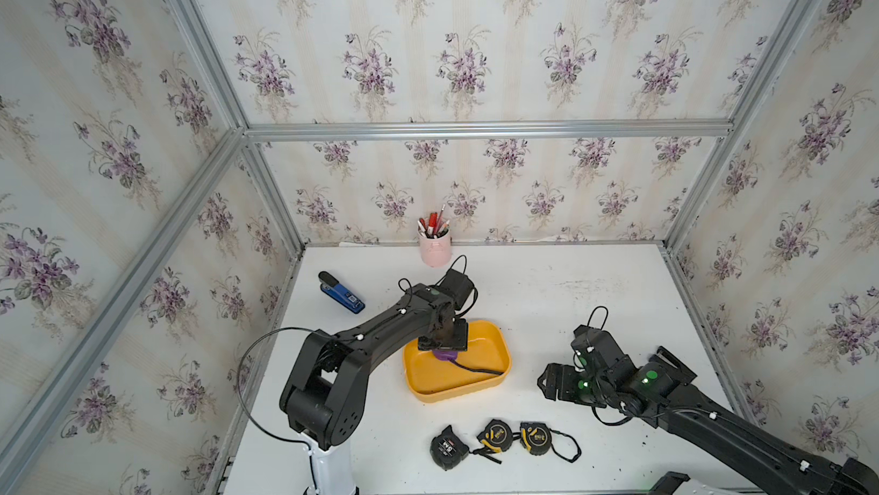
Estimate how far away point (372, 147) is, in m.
1.031
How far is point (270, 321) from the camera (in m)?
1.100
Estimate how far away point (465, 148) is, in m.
1.033
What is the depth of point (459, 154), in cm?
104.6
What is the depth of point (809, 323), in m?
0.784
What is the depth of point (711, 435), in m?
0.496
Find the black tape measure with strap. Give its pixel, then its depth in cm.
(448, 451), 80.0 cm
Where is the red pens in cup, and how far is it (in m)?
(434, 228), 1.140 m
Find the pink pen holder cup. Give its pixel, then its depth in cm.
(436, 251), 112.1 cm
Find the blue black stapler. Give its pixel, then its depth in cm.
(330, 285), 106.8 cm
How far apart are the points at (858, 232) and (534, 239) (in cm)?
75.1
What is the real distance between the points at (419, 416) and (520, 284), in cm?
46.2
